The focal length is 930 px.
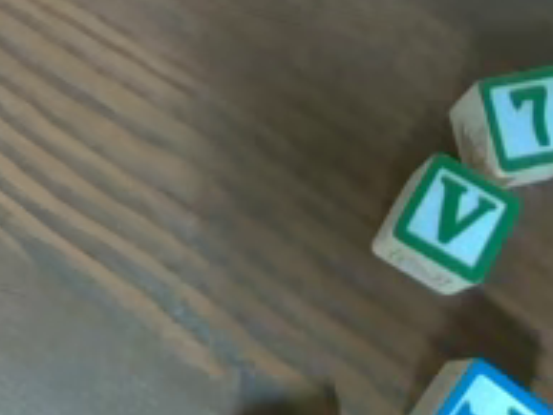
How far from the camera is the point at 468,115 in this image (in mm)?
301

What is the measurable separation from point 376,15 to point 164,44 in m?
0.07

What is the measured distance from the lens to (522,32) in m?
0.33

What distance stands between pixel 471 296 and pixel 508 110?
6.2cm

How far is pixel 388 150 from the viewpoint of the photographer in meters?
0.31

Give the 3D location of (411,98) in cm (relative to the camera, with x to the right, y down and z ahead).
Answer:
(4.4, -3.6, 31.8)

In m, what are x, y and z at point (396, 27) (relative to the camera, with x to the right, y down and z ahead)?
(0.040, -0.061, 0.322)

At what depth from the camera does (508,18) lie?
0.33 metres

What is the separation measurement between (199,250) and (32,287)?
0.179 ft

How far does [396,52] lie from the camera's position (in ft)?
1.05

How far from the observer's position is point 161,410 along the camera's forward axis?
0.949 feet

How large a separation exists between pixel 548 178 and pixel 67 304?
0.16 metres

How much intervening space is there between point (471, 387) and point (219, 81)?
5.02 inches

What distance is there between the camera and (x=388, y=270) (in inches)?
12.03

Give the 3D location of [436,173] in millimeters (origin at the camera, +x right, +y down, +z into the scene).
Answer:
(47, -10, 282)

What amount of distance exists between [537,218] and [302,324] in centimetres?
8.6

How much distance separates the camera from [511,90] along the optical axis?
28.9 centimetres

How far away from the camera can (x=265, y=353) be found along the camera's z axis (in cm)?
29.6
